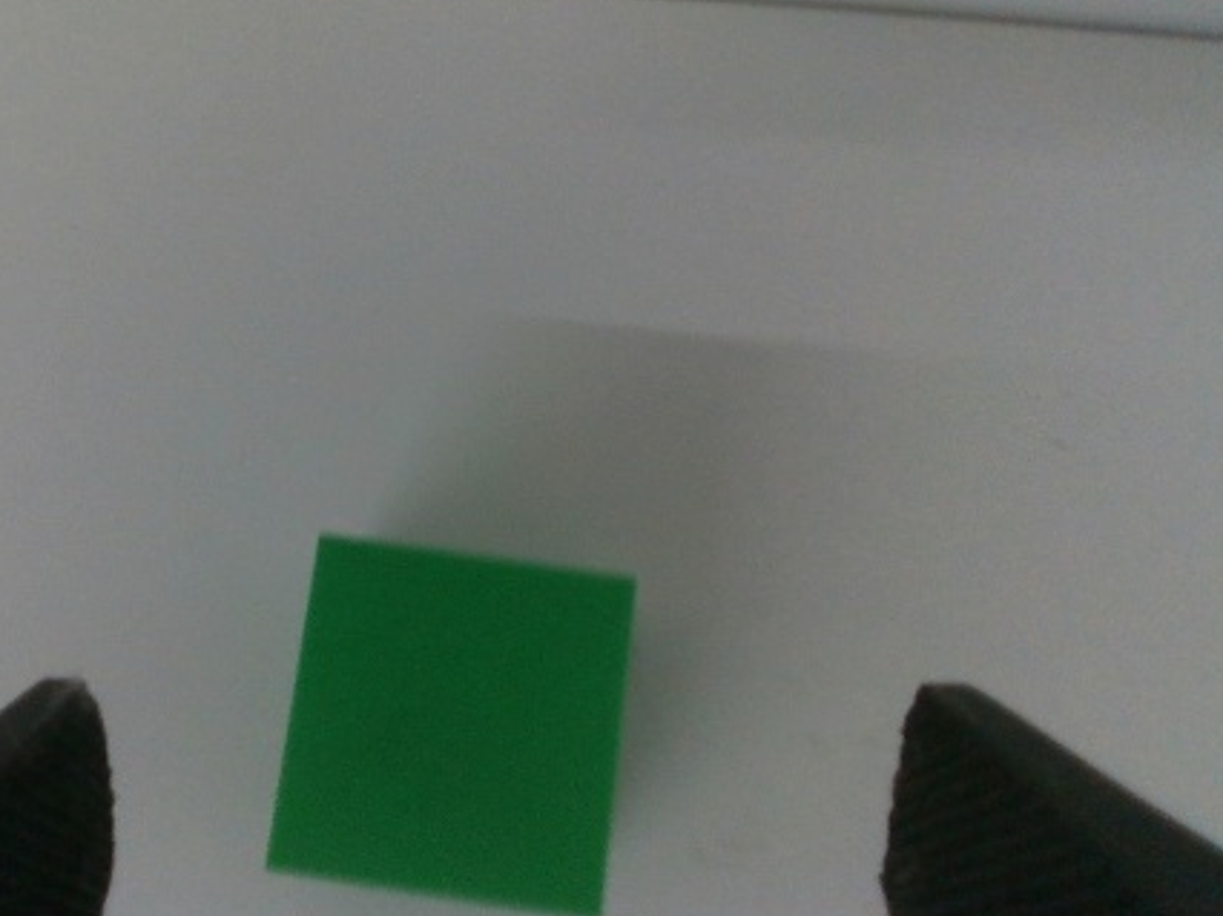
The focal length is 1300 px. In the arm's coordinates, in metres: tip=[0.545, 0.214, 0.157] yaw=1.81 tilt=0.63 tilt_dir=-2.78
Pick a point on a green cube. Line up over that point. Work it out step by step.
Green cube: pixel (449, 725)
Going straight down, the gripper lands at: (524, 776)
Gap right in the image ≈ -0.010 m
Gap up in the image ≈ 0.008 m
Image right, in the arm's axes = (cos(yaw), sin(yaw)) = (cos(1.81), sin(1.81)) = (-0.237, 0.972)
Image up, in the arm's axes = (-sin(yaw), cos(yaw)) = (-0.972, -0.237)
Move = gap right × image right + gap up × image up = -0.010 × (-0.237, 0.972) + 0.008 × (-0.972, -0.237) = (-0.005, -0.012) m
New position = tip + move = (0.545, 0.214) + (-0.005, -0.012) = (0.540, 0.202) m
Length of the move = √((-0.005)² + (-0.012)²) = 0.013 m
Lined up to begin with (within 0.02 m)? 0.013 < 0.02, so yes
